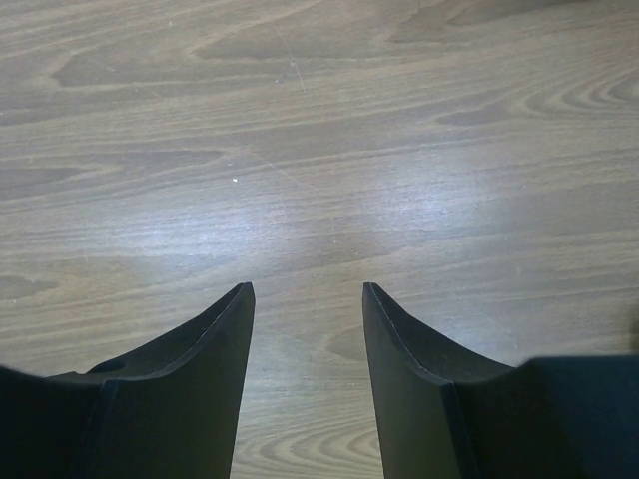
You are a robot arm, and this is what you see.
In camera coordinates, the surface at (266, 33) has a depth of 27 cm.
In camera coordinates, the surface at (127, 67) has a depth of 28 cm.
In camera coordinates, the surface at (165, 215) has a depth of 27 cm.
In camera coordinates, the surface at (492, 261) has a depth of 25 cm.
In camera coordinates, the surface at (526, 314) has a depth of 25 cm.
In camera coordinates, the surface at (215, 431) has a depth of 10 cm.
